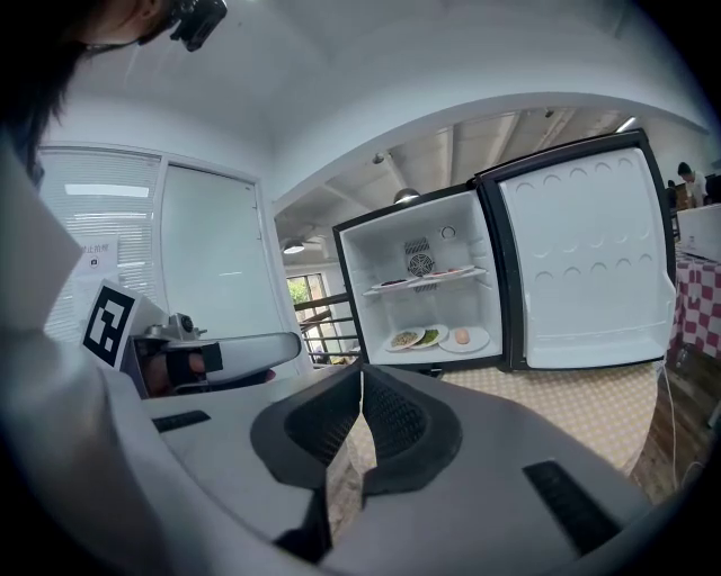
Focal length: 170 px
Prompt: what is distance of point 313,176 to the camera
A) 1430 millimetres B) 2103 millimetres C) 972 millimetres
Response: A) 1430 millimetres

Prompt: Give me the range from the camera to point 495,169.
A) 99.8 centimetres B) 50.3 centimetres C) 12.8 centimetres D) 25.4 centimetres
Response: D) 25.4 centimetres

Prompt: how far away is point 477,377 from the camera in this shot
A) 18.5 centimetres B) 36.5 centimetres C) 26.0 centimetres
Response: B) 36.5 centimetres

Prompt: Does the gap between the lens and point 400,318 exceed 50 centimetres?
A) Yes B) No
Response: A) Yes

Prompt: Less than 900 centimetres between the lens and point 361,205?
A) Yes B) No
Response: A) Yes

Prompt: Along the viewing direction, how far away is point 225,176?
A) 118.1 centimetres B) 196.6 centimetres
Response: A) 118.1 centimetres

